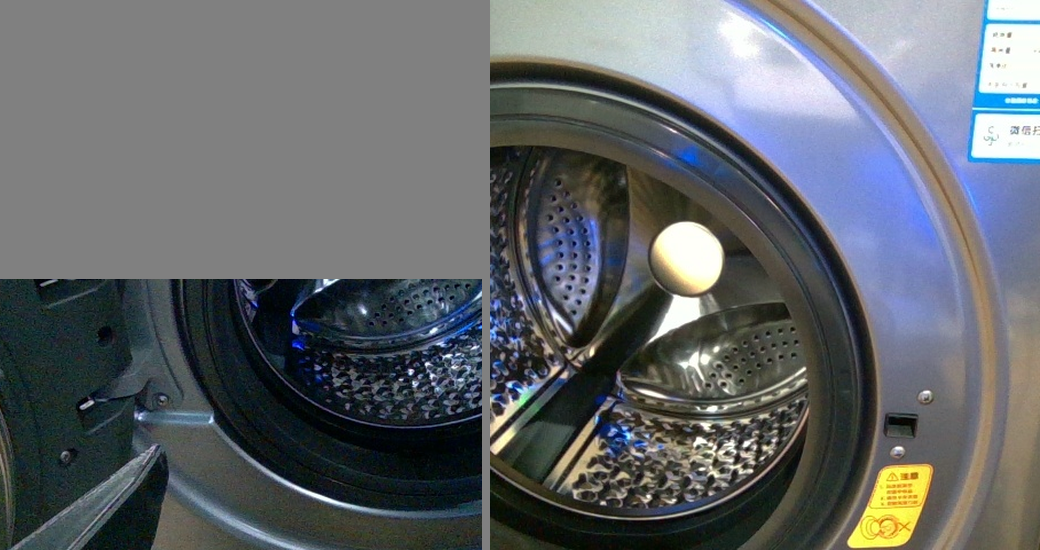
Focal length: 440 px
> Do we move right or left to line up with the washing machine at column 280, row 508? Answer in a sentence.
To center on the washing machine at column 280, row 508, the arm must translate left.
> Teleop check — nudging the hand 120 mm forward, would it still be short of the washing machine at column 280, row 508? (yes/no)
Yes
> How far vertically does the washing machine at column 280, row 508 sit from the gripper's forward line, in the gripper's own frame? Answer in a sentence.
In the gripper frame, the vertical correction needed to align with the washing machine at column 280, row 508 is 235 mm down.
